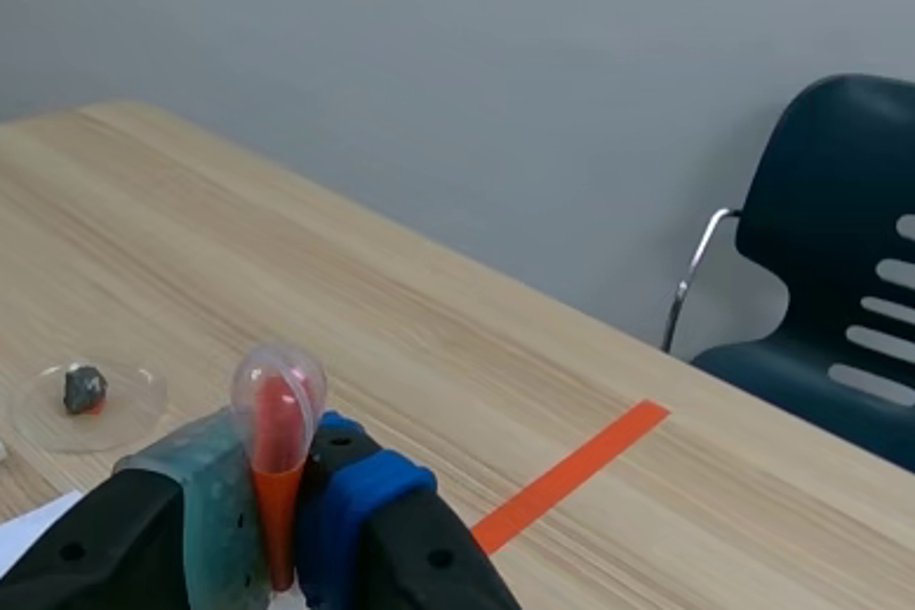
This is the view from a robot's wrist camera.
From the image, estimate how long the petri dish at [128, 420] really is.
3.5 inches.
